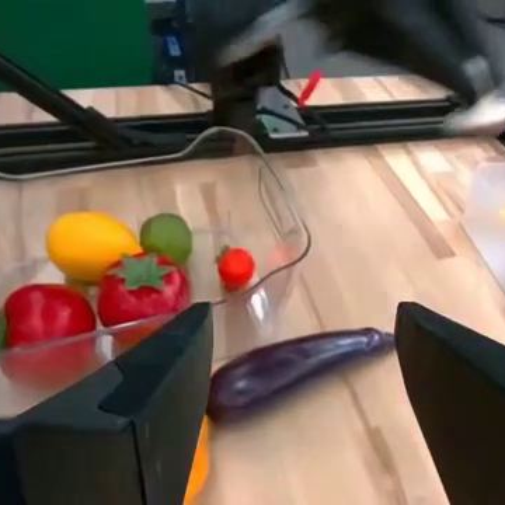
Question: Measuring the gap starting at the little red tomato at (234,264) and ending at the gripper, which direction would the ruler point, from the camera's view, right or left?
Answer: right

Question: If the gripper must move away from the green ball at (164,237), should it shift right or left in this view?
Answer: right

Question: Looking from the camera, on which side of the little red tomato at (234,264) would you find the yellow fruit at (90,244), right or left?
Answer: left

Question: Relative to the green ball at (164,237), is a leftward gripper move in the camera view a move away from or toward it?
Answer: toward

